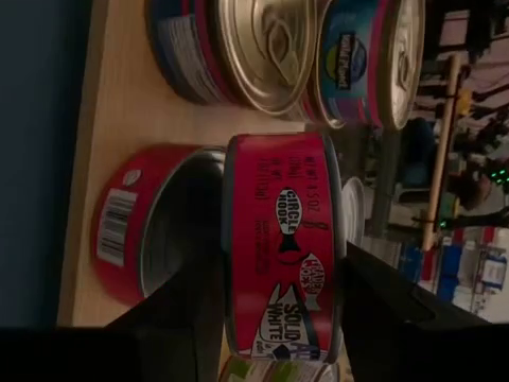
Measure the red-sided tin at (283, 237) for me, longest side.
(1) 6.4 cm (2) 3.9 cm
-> 1
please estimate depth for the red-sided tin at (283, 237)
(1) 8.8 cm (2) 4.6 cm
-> 1
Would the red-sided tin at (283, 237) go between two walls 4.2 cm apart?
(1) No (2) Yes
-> 2
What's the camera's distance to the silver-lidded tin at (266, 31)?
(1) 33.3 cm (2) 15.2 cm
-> 2
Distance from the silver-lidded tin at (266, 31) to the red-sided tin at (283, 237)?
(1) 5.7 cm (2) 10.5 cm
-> 2
